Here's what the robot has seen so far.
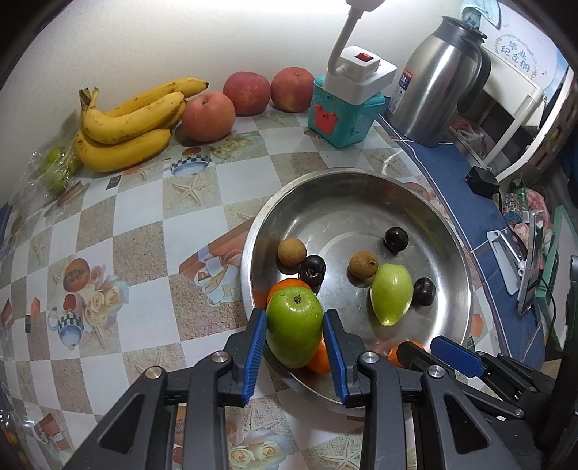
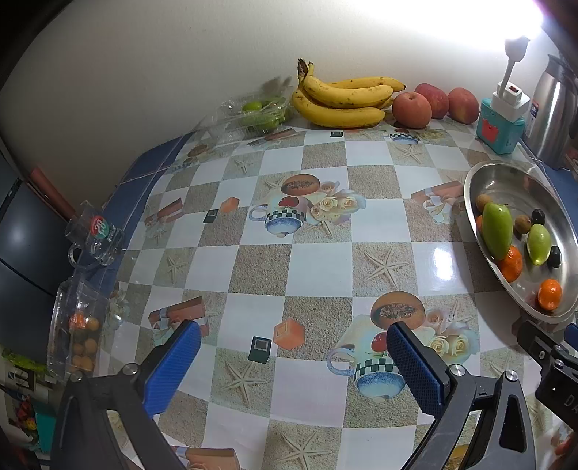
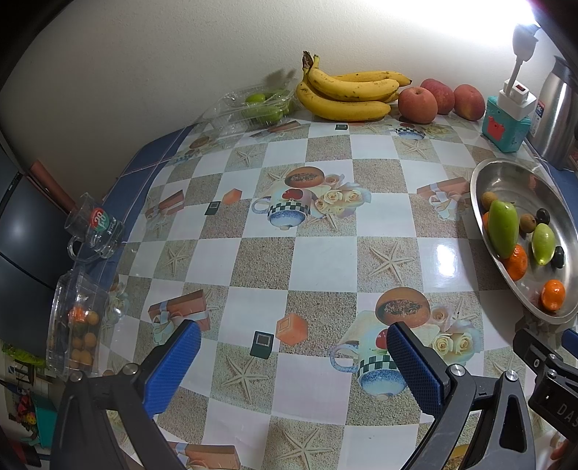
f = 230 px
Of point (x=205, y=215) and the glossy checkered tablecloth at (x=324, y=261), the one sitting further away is point (x=205, y=215).
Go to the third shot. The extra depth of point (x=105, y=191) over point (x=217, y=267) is 21 inches.
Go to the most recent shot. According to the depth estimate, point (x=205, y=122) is 20 inches from the camera.
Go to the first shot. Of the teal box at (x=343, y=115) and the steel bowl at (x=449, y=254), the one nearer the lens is the steel bowl.
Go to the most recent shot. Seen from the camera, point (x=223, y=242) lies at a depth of 11 inches.
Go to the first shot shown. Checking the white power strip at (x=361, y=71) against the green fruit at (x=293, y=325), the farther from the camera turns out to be the white power strip.
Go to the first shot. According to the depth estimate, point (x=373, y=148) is 12 inches from the camera.
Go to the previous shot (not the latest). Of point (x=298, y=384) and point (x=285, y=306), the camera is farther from point (x=285, y=306).
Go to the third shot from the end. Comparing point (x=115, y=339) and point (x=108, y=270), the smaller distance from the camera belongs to point (x=115, y=339).
